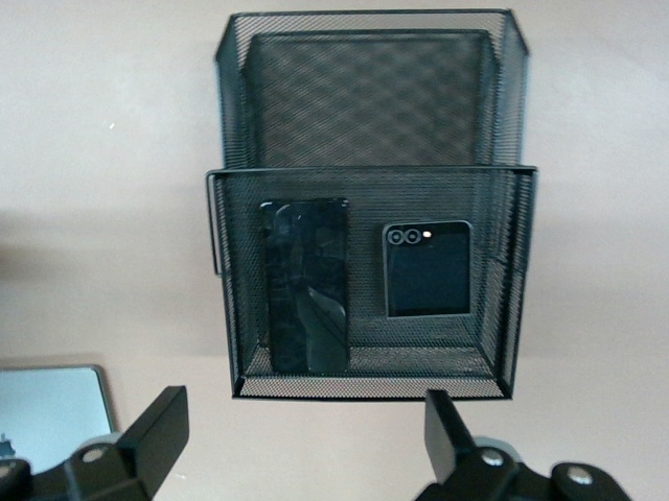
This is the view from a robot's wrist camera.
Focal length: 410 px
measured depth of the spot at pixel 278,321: 13.8in.
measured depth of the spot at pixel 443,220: 12.8in.
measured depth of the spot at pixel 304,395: 13.9in.
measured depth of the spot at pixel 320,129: 17.4in.
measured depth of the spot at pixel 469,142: 17.4in.
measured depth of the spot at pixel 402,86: 16.9in.
